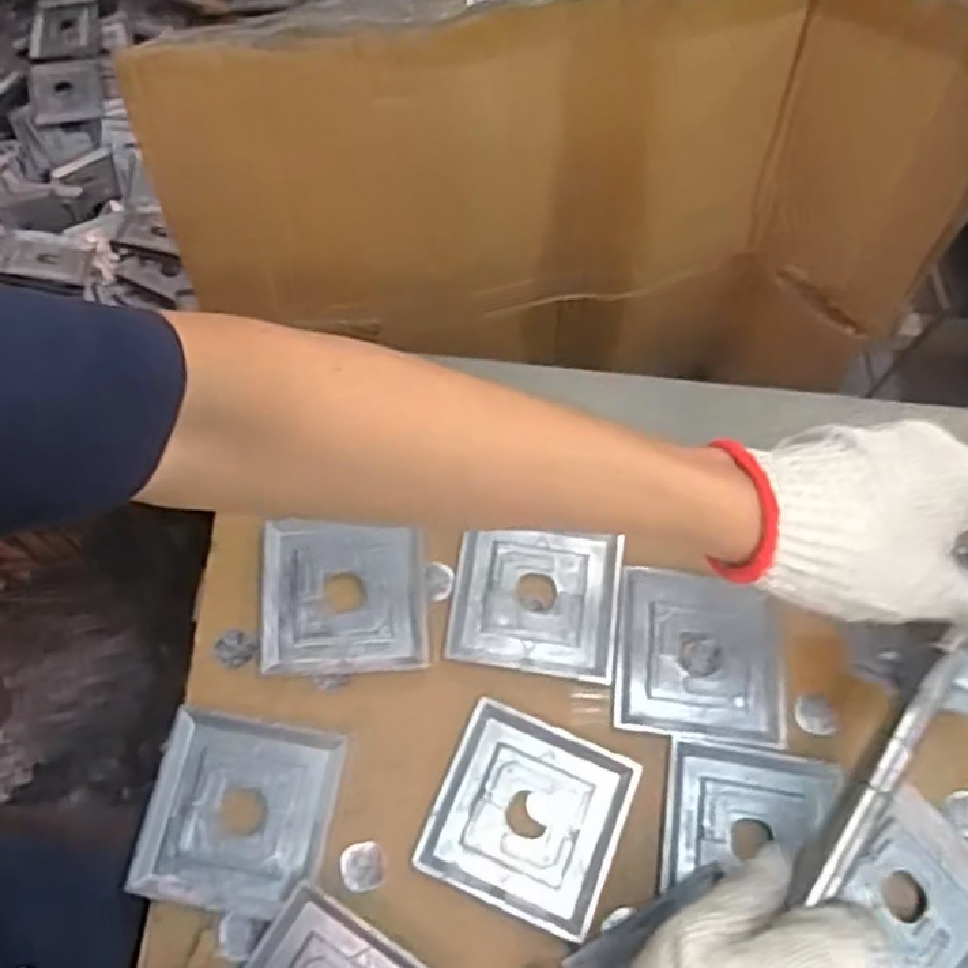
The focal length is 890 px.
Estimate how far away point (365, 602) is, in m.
0.49
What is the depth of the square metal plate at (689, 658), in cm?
48.9
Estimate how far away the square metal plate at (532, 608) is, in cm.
49.8
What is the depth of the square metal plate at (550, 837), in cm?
45.1
